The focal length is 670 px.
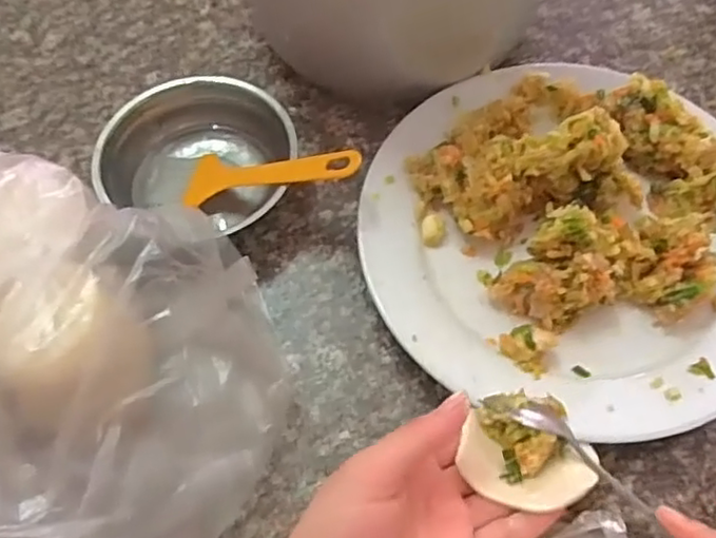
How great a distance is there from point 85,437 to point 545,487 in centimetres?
21.1

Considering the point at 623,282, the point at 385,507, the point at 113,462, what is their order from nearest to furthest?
1. the point at 385,507
2. the point at 113,462
3. the point at 623,282

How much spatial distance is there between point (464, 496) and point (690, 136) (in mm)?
257

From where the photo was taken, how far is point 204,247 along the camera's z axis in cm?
37.0

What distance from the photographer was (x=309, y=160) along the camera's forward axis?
0.399 m

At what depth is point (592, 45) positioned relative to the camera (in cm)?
49.3

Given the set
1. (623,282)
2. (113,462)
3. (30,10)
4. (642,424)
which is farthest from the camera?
(30,10)

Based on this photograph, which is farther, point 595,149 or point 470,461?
point 595,149

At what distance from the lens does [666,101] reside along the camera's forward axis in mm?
408

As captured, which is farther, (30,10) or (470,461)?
(30,10)

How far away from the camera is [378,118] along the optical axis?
1.539 ft

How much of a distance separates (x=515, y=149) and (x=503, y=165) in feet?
0.048

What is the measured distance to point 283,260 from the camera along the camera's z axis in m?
0.418

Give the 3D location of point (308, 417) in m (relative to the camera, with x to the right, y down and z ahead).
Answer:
(-0.027, 0.081, 0.370)

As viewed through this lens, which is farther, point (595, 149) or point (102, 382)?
point (595, 149)

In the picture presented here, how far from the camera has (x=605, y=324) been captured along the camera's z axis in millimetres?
379

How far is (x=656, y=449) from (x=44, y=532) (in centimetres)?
29.8

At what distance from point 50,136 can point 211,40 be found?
0.135m

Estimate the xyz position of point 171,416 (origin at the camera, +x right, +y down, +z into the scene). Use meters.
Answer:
(-0.096, 0.076, 0.348)

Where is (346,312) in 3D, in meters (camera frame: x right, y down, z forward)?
(-0.007, 0.026, 0.400)

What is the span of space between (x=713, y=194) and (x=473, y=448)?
217 mm

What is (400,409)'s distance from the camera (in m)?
0.372

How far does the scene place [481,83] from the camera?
45.5 cm
